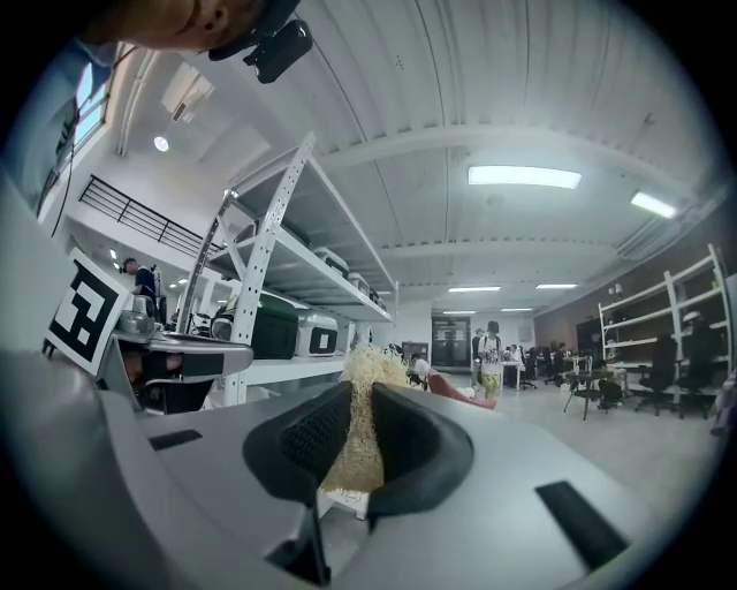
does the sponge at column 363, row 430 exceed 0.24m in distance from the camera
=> no
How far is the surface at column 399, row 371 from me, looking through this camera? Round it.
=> 0.12m
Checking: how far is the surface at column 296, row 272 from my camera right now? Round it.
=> 0.82m
